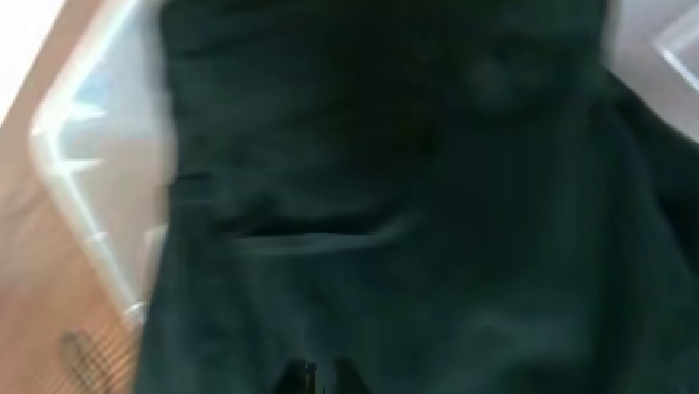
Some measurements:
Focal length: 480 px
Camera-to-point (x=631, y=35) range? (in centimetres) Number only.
26.5

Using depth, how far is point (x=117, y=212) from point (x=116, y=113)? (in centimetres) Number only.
7.7

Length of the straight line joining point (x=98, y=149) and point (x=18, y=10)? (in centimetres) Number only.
25.0

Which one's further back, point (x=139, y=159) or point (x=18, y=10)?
point (x=18, y=10)

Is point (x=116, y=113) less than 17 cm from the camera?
no

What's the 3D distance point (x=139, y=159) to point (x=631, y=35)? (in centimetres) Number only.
33.8

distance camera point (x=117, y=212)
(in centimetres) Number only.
32.1

